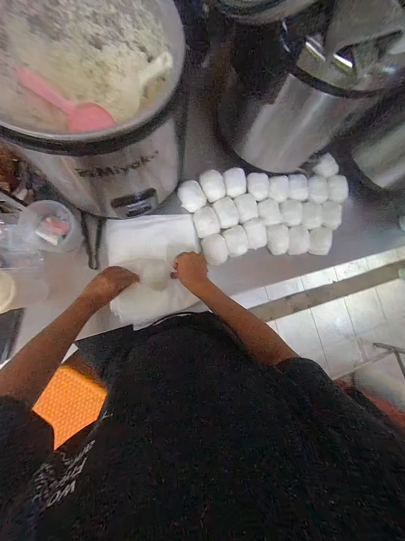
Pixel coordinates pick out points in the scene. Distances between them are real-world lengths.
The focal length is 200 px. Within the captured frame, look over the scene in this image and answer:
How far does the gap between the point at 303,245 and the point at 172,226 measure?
42.1 centimetres

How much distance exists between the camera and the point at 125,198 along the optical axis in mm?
470

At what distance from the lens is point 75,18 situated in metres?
0.402

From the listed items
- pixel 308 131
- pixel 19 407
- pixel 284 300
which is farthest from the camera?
pixel 284 300

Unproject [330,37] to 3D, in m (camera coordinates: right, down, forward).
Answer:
(0.207, -0.375, 0.331)

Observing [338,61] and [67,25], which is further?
[67,25]

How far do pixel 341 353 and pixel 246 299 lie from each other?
81.4cm

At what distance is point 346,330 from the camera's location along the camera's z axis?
1.484 m

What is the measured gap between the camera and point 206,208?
0.617 metres

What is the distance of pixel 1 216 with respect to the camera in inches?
21.01

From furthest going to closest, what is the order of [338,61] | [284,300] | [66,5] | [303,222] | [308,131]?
[284,300] > [303,222] > [308,131] > [66,5] > [338,61]

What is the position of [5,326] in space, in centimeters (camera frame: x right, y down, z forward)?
(-49.0, 14.0, 51.0)

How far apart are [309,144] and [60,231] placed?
73.0 cm

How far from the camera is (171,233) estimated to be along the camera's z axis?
0.623 metres

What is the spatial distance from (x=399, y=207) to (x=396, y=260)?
1185 millimetres

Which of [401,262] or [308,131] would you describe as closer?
[308,131]

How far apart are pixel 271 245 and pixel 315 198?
21.6 cm

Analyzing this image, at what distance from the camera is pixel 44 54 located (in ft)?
1.379

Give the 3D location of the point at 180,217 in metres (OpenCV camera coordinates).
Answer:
(-0.068, -0.162, 0.627)

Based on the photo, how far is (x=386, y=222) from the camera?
0.797 meters

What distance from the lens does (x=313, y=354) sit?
4.924 feet

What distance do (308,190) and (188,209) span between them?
0.399 m

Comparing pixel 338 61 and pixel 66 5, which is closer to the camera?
pixel 338 61
